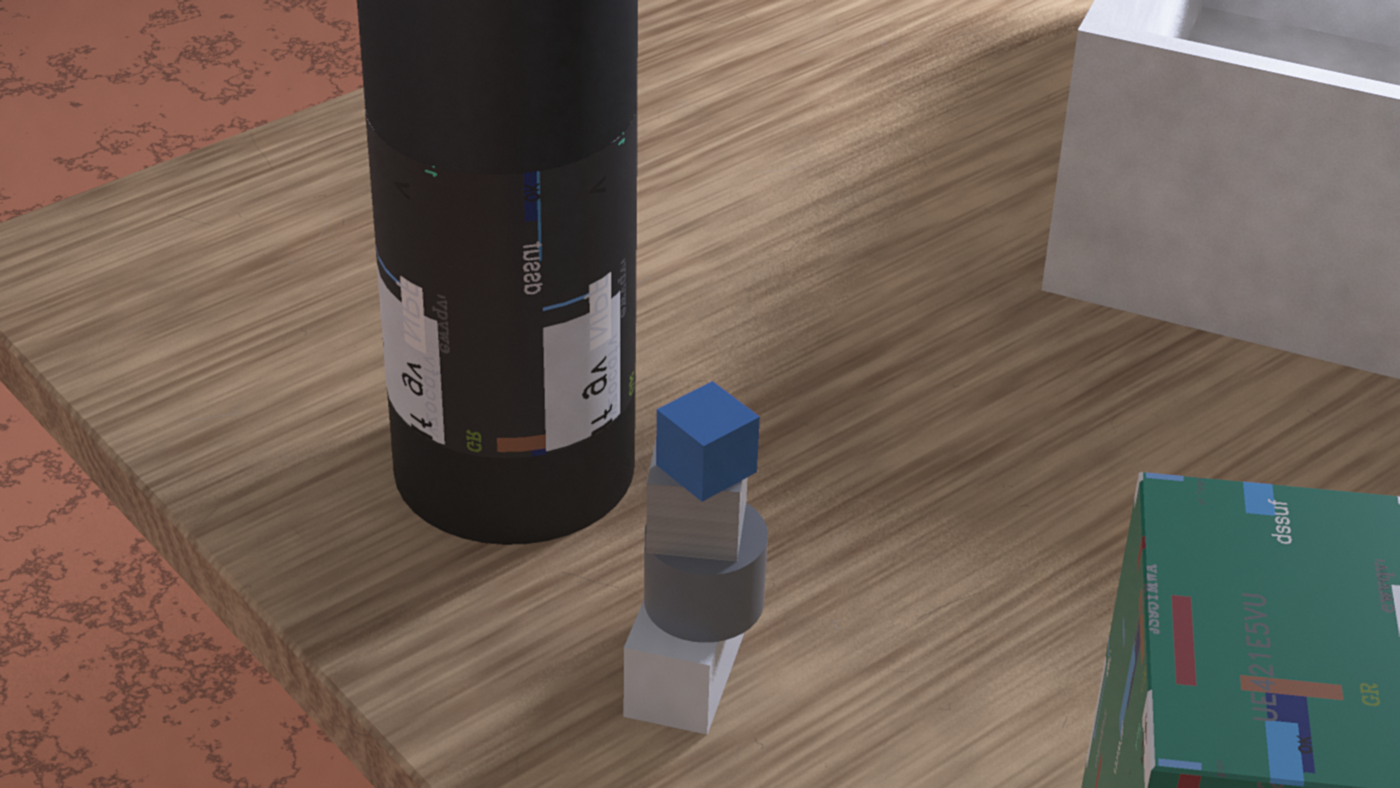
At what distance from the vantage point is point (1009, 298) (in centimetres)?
94.6

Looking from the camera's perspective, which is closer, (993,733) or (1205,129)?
(993,733)

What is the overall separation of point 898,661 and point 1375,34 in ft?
1.57

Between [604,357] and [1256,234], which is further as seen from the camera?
[1256,234]

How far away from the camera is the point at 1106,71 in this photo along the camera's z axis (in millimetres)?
881

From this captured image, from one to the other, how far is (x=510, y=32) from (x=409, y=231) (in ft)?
0.29

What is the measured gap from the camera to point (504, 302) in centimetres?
75.9

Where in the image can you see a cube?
[707,441]

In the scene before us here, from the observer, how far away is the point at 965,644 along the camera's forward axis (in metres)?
0.79

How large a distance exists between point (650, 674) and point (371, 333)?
0.23 meters

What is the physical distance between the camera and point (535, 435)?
79.6 cm

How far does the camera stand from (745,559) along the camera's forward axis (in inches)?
28.84

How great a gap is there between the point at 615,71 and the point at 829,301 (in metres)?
0.23

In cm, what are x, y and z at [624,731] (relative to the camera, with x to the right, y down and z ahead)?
(-2.4, 10.9, 75.7)

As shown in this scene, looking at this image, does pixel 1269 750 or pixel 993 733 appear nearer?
pixel 1269 750

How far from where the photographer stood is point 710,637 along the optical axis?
0.74 meters

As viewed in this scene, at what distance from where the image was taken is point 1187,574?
0.56 m

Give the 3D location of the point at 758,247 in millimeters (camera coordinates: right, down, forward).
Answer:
(24, -60, 970)
